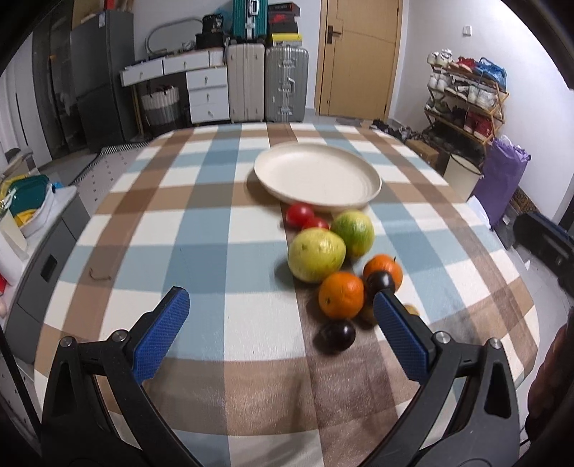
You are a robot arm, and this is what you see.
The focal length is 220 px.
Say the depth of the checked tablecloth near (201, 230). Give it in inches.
11.8 in

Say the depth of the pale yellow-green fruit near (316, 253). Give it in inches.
8.2 in

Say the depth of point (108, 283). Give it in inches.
8.8 in

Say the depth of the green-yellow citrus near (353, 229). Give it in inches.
9.4 in

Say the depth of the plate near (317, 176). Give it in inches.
16.1 in

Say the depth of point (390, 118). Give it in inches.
101.2 in

